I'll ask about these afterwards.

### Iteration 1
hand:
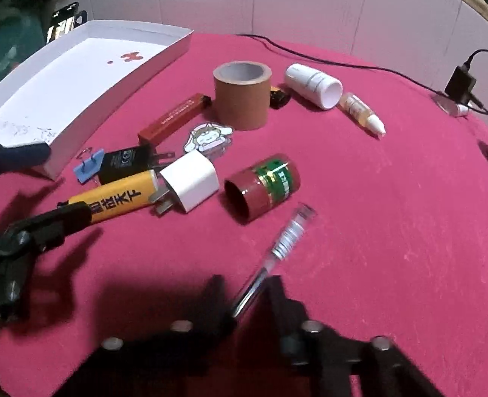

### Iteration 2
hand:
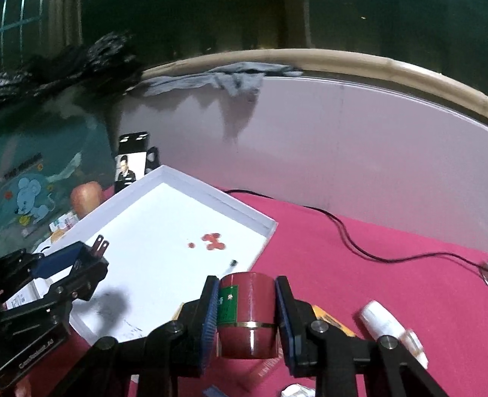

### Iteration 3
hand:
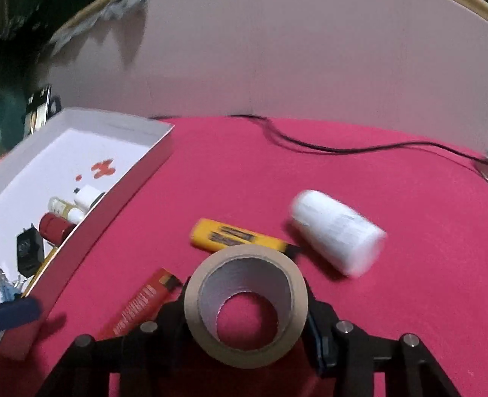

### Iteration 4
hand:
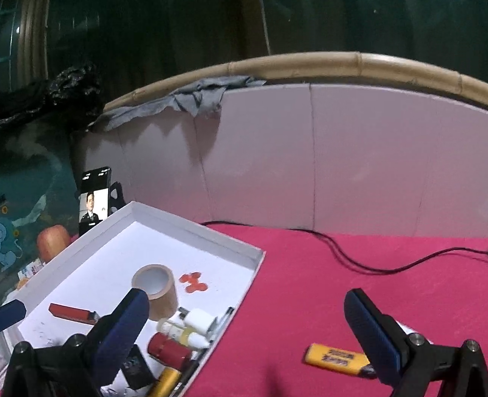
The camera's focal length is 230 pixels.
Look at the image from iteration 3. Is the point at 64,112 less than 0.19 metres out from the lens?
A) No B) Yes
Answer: A
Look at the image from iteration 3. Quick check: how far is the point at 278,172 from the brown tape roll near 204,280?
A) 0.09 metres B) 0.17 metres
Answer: B
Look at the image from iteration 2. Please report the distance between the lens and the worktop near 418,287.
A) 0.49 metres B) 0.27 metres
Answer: B
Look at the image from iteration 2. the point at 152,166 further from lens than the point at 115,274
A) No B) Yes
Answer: B
